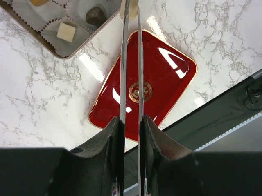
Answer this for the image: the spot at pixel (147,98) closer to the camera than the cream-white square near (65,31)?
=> No.
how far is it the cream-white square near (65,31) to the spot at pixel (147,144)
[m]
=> 0.272 m.
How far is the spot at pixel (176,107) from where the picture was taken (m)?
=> 0.404 m.
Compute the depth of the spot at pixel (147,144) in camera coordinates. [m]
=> 0.100 m.
